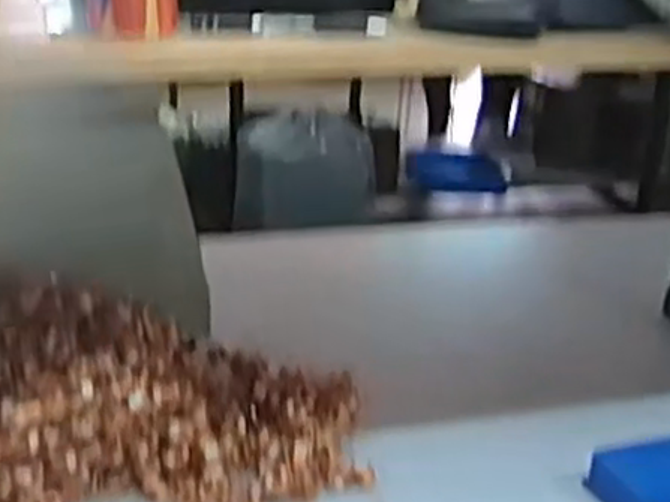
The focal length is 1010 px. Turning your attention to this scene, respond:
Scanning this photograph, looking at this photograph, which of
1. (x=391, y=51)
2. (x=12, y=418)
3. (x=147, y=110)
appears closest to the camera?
(x=391, y=51)

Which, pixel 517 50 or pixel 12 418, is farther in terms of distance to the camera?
pixel 12 418

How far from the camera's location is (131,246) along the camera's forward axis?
1101mm

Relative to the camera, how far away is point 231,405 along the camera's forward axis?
0.997 meters

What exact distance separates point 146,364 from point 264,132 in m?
1.942

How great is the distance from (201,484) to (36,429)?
0.516 ft

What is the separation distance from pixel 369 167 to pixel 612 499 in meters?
1.976

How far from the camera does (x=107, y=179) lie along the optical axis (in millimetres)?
1083

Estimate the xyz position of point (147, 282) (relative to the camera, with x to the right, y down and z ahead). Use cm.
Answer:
(-20.8, 3.5, 111.0)

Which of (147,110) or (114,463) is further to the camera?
(147,110)

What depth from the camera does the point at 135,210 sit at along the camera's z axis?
1096 millimetres

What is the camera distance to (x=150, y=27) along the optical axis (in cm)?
64.3

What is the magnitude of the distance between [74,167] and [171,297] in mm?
176

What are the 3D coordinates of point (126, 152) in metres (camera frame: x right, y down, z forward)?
(-0.224, -0.106, 1.081)

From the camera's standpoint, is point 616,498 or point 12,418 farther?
point 616,498

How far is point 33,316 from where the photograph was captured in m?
0.886

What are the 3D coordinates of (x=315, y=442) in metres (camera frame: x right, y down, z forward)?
(-0.018, 0.180, 0.936)

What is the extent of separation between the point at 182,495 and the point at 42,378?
163 mm

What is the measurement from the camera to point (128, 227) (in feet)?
3.603

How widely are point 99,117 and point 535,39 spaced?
52.0cm

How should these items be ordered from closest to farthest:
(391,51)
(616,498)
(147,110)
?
(391,51) → (616,498) → (147,110)

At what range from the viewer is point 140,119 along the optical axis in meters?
1.075

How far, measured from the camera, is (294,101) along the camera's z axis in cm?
277.0
